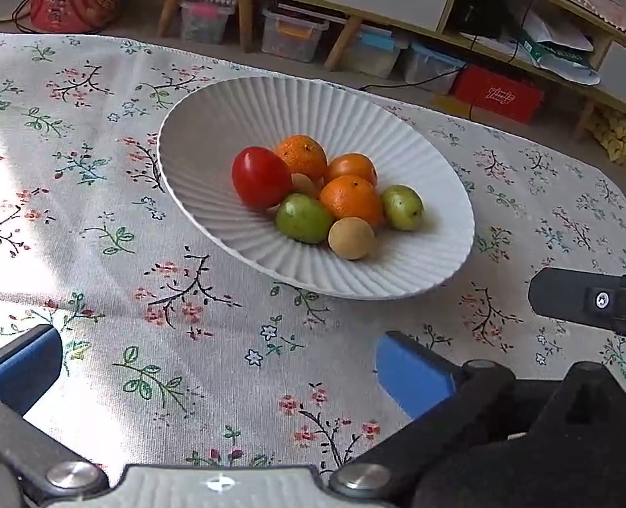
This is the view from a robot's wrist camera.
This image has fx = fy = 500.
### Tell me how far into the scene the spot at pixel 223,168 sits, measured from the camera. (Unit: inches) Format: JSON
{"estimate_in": 12.3}

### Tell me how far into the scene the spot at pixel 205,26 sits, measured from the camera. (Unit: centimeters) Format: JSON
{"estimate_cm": 114.5}

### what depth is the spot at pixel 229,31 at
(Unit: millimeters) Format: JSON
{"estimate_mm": 1188}

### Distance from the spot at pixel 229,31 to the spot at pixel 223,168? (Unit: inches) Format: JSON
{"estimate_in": 40.6}

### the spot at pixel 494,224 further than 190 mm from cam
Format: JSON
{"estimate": true}

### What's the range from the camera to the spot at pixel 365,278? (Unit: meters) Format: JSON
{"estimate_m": 0.269}

